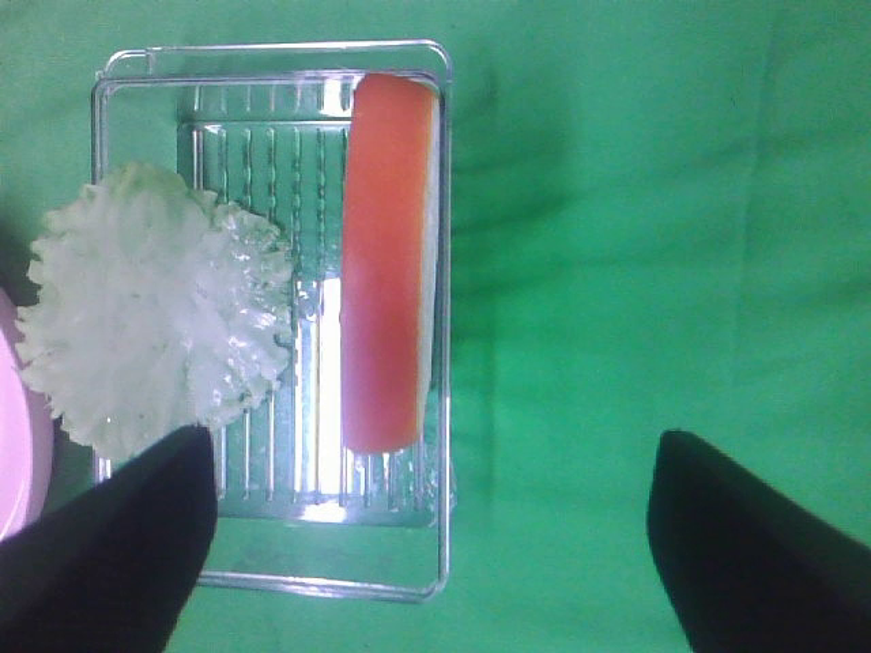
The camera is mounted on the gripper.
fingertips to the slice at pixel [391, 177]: 7.5 centimeters
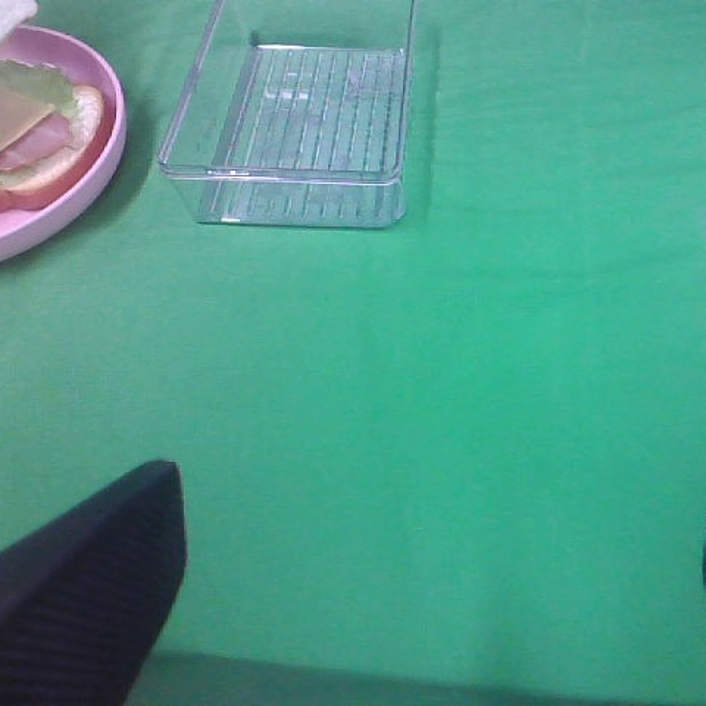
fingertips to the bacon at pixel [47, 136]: 41.7 centimeters
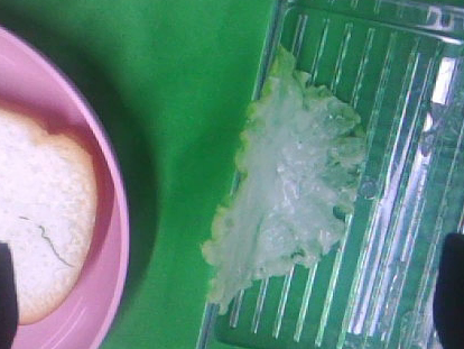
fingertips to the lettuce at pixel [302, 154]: 15.4 centimeters
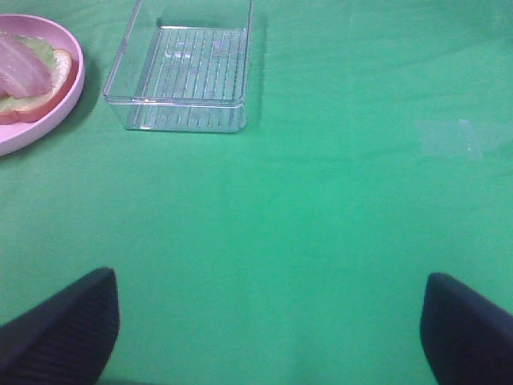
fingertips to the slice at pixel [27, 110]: 39.5 centimeters
